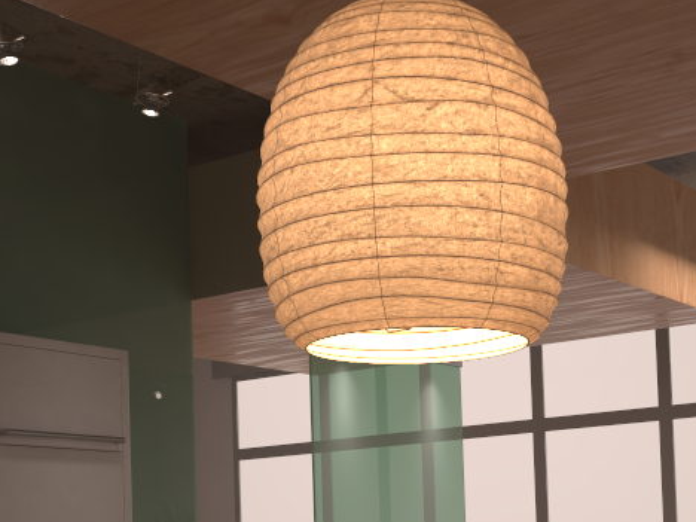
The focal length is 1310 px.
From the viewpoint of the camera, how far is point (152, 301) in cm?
556

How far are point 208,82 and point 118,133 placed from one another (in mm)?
437

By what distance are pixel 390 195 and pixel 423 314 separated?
15cm

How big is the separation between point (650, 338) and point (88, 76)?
5036 mm

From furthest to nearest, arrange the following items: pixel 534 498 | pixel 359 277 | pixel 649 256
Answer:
1. pixel 534 498
2. pixel 649 256
3. pixel 359 277

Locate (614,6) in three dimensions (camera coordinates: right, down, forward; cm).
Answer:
(65, -60, 329)

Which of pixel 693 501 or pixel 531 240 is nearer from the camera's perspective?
pixel 531 240

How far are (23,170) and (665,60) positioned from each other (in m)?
2.58

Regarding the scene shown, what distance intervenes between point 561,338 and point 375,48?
5.39 metres

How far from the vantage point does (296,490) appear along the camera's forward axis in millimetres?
10936

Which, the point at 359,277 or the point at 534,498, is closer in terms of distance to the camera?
the point at 359,277

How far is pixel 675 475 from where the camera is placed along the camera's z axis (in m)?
8.86

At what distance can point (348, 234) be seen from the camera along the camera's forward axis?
1.61 meters

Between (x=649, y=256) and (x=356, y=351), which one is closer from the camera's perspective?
(x=356, y=351)

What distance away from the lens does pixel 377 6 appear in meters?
1.73

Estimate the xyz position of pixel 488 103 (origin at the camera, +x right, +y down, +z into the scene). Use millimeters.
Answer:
(172, -187, 1642)

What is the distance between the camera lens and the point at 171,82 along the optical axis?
5.48 meters

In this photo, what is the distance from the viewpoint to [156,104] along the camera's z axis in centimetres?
446

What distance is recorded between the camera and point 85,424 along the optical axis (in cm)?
466

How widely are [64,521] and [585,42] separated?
7.78 ft

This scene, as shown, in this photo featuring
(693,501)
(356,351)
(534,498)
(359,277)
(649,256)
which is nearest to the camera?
(359,277)

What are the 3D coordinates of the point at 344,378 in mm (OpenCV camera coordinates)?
(-20, 579, 6544)

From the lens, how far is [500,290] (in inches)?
63.5
